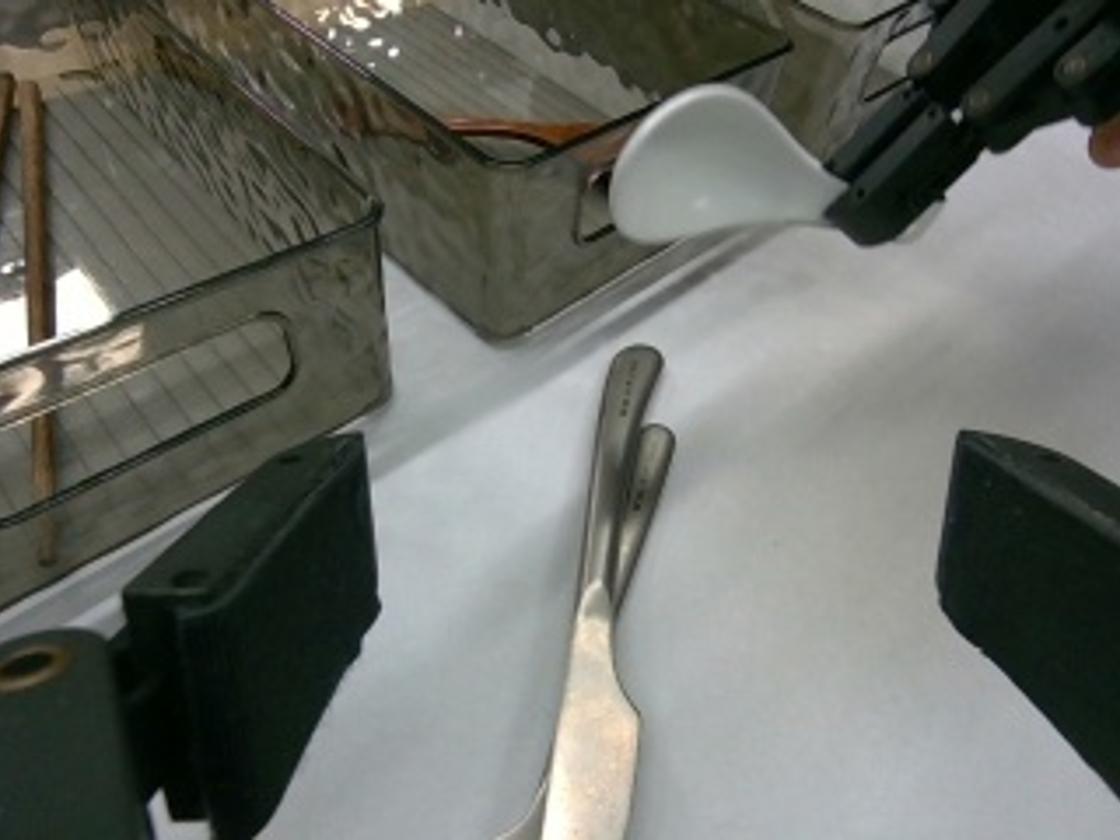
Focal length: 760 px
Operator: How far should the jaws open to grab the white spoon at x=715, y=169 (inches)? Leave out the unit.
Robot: 1.5
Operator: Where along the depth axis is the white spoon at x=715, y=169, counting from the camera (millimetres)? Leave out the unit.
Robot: 203
